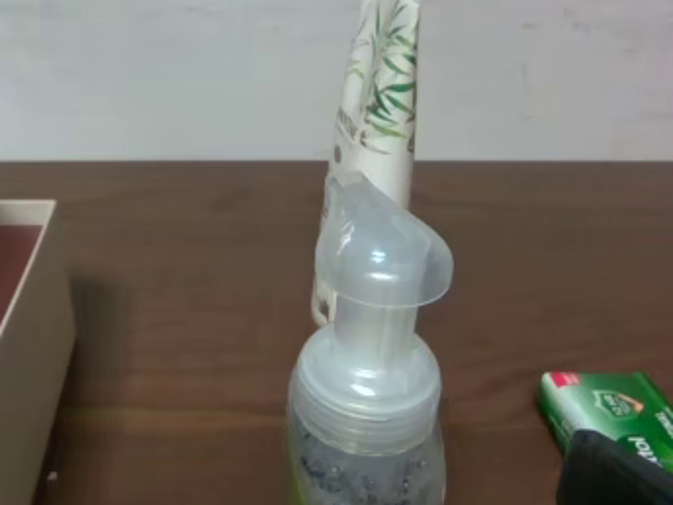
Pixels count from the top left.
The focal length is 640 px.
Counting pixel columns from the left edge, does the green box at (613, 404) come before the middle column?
no
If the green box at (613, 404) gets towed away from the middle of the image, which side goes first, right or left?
right
